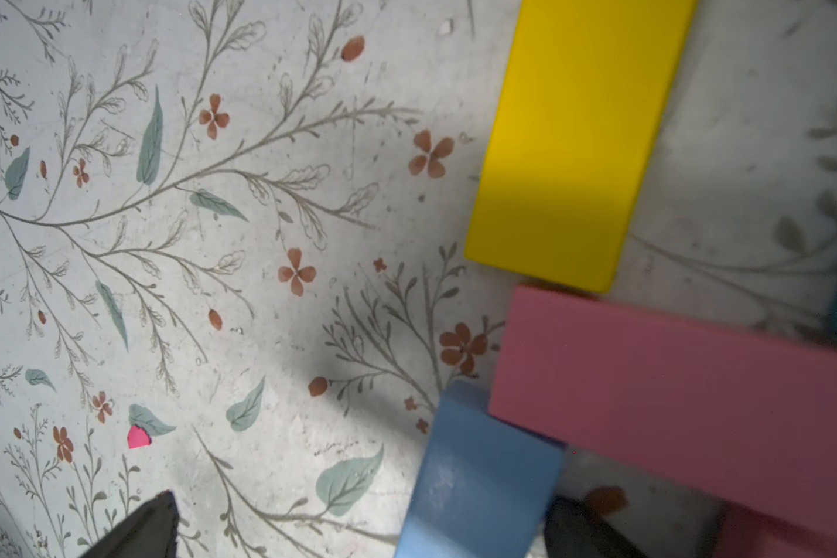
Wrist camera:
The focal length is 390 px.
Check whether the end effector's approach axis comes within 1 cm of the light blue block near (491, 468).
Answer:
No.
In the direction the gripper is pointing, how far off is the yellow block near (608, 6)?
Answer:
2.6 cm.
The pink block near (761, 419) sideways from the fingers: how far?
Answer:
Right by 6.9 cm.
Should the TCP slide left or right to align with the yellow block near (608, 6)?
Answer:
Right.
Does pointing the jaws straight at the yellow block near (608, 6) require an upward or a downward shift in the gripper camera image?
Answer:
Up.
